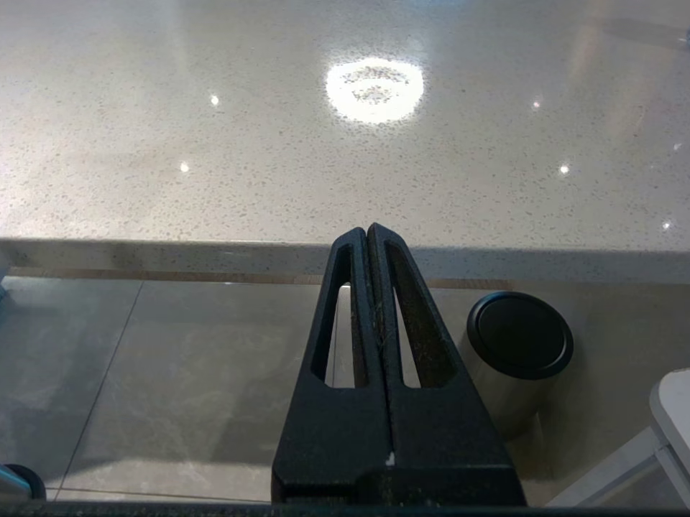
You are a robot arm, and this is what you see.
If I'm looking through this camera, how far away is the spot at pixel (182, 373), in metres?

1.173

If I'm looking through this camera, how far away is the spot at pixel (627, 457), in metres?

0.440

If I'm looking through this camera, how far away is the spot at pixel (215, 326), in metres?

1.264

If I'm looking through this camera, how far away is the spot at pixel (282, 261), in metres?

0.365

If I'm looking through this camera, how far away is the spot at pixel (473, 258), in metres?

0.358

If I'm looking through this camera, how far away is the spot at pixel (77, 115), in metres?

0.479

